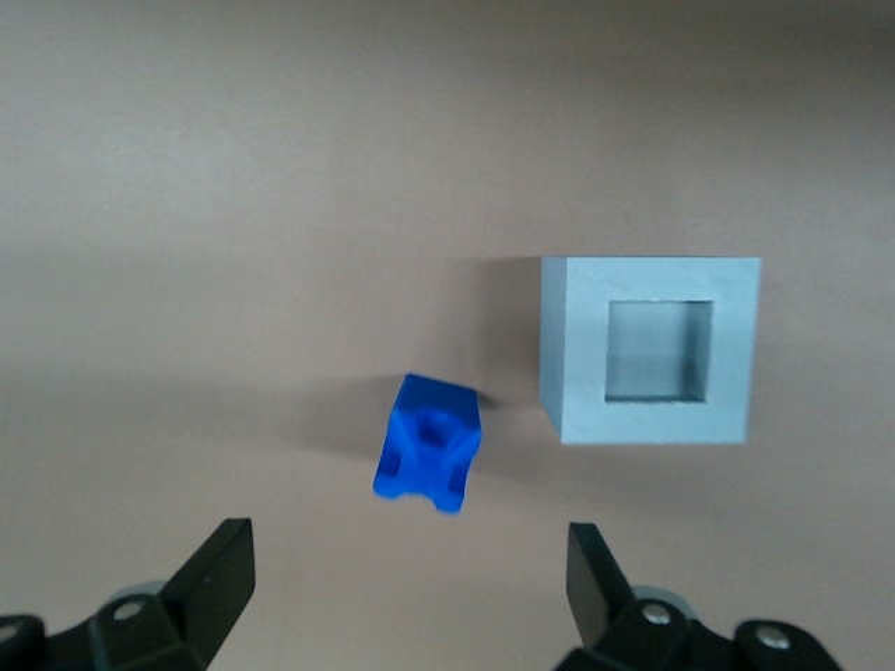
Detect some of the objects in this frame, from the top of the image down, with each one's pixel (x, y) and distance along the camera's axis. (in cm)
1. light blue box: [634, 350]; 26.9 cm
2. blue plastic block: [432, 441]; 26.1 cm

